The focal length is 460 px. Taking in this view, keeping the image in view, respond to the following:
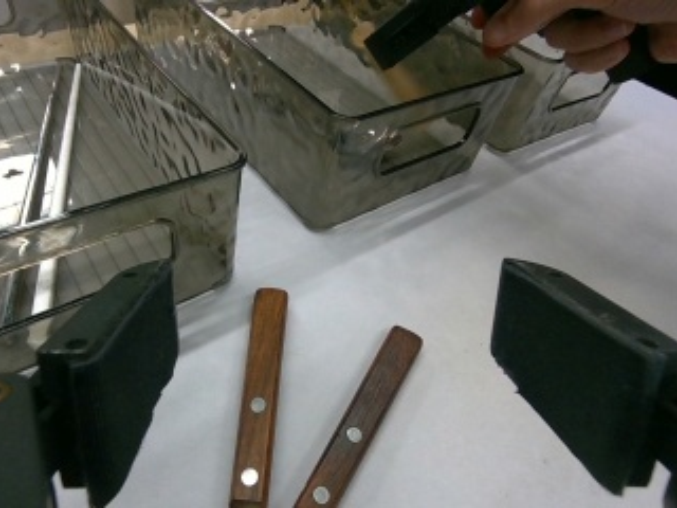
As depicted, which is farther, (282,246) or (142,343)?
(282,246)

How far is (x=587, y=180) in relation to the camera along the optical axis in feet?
1.203

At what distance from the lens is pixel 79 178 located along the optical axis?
25.6cm

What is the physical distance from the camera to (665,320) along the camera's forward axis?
0.907 feet

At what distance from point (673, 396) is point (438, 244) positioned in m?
0.216

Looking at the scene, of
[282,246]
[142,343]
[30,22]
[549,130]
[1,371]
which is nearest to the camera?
[142,343]

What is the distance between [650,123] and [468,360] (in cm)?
37.0

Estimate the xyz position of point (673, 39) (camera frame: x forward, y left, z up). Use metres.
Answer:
(0.233, -0.160, 0.103)

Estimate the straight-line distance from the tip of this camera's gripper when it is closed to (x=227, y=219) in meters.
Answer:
0.096

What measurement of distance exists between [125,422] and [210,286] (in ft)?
0.502

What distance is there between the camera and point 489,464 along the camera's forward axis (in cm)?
19.6

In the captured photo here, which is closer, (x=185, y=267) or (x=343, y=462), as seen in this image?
(x=343, y=462)

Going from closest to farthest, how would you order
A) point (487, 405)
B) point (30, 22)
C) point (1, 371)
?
point (1, 371) → point (487, 405) → point (30, 22)

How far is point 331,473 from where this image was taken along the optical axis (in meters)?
0.171

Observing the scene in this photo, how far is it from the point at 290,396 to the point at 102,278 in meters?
0.107

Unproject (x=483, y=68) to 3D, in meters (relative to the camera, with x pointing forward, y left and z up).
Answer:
(0.309, -0.094, 0.121)

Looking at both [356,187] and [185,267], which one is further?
[356,187]

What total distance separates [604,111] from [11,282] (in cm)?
50.2

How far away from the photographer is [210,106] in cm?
30.8

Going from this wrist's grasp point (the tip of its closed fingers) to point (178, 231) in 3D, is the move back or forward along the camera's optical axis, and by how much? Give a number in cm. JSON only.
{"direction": "forward", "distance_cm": 6.5}

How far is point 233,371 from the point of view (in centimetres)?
19.9

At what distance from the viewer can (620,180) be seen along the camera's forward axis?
1.233ft

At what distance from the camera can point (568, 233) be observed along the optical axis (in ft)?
1.037

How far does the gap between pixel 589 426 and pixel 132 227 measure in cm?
14.7

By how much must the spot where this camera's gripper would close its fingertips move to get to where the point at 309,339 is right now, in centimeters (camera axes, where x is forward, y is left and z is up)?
(10.5, 1.4, -3.3)

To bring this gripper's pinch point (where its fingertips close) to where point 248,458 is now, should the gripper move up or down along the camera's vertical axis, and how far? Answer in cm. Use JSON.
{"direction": "down", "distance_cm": 6.8}

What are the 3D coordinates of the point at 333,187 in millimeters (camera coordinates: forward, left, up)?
(245, 4, 35)
